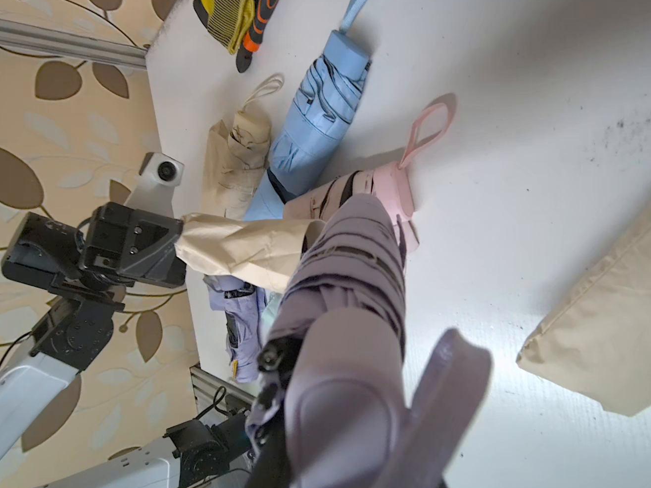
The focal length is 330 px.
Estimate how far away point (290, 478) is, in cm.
7.4
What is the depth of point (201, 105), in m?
0.611
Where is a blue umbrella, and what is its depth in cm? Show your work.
Location: (320, 116)
Edges: (302, 80), (357, 105)
Apparent span = √((357 − 302)² + (105 − 80)²) = 60 px
Actual span ≈ 6.6 cm
Distance = focal length × actual span / apparent span = 330 × 6.6 / 60 = 36.3 cm
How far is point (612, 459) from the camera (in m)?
0.237
